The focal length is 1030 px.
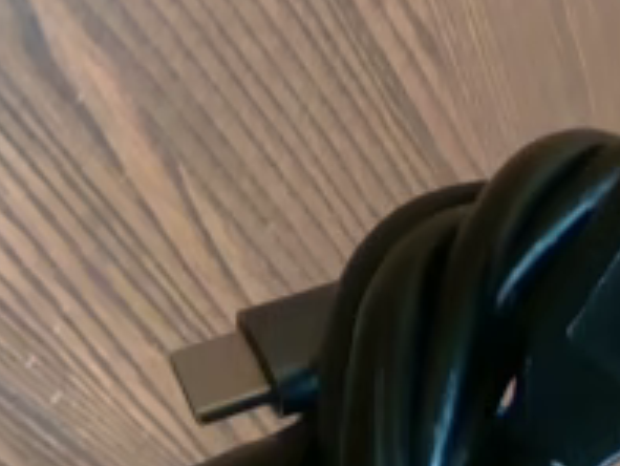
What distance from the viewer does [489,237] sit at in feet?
0.33

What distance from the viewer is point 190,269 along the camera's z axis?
0.924ft

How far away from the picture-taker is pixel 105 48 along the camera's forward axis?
0.24m

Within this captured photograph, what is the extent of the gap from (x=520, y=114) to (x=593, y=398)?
360mm

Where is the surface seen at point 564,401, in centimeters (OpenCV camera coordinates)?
(2.5, 1.7, 9.8)

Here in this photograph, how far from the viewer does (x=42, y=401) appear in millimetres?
244

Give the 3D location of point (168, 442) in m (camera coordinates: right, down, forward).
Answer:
(-0.039, 0.059, 0.284)

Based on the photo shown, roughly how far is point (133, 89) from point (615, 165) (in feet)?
0.55

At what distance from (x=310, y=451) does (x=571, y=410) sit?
0.085 feet

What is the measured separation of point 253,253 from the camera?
304 millimetres

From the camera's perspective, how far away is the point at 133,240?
0.858 feet

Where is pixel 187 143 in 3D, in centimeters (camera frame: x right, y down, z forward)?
(-3.1, -2.3, 27.3)

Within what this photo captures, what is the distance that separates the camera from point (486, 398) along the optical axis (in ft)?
0.32

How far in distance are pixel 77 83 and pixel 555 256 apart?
0.534ft

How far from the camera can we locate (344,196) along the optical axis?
0.34 m

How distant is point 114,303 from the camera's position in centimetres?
25.9
